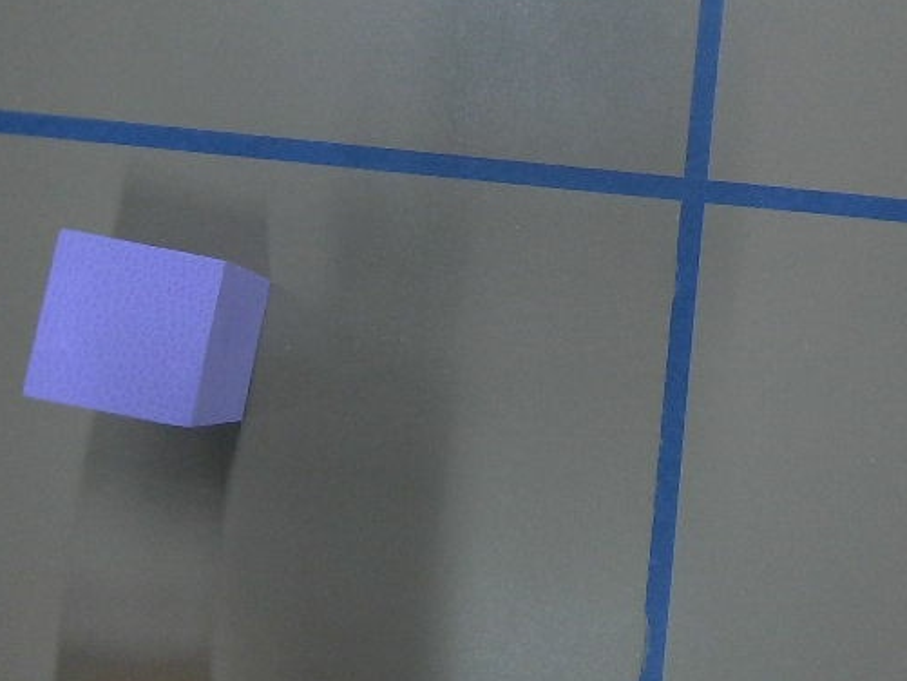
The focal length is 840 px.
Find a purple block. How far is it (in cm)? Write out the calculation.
Pixel: (149, 332)
Edges: (41, 311), (254, 354)
Size in the image = sqrt((254 - 41)^2 + (354 - 311)^2) = 217 px
Actual size: about 7.9 cm
Distance from the camera = focal length * actual size / size in the image = 840 * 7.9 / 217 = 30.6 cm
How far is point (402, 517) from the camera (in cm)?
34.9
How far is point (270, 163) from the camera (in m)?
0.357
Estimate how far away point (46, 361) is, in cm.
29.2
